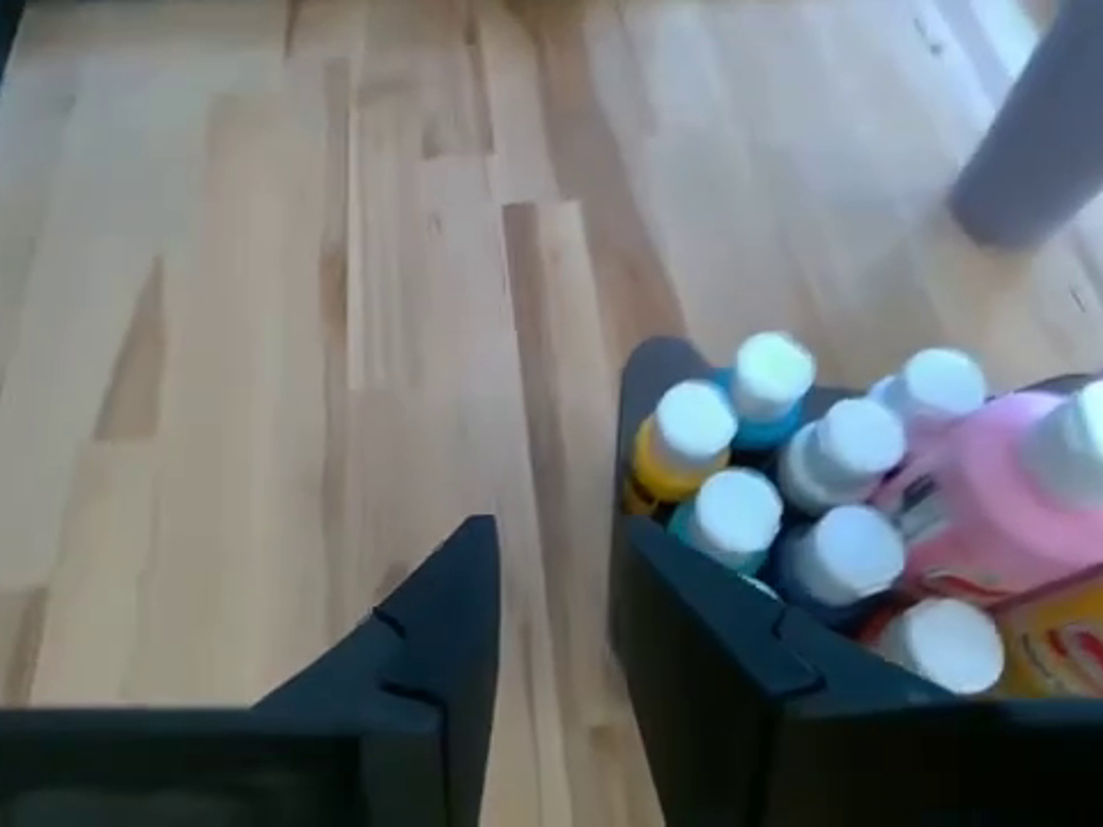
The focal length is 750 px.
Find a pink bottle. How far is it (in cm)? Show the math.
Location: (1019, 506)
Endpoints: (1006, 395), (1071, 574)
Size in pixels = sqrt((1071 - 1006)^2 + (574 - 395)^2) = 190 px
Physical size: about 5.1 cm
Distance from the camera = focal length * physical size / size in pixels = 750 * 5.1 / 190 = 20.1 cm
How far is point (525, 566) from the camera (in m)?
0.330
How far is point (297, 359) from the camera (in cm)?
38.1
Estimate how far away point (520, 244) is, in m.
0.413
